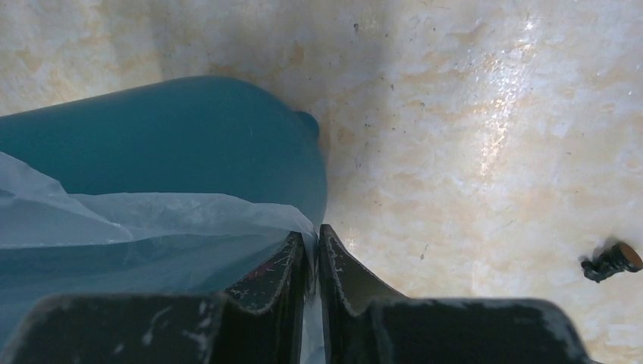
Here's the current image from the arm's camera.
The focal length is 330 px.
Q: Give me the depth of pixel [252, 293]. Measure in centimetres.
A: roughly 7.4 centimetres
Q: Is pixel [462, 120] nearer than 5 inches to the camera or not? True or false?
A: false
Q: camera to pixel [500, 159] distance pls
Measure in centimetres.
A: roughly 27.7 centimetres
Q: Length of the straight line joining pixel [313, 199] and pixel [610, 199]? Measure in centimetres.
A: roughly 24.2 centimetres
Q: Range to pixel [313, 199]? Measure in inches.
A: roughly 11.0 inches
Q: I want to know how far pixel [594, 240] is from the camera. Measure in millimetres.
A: roughly 284 millimetres
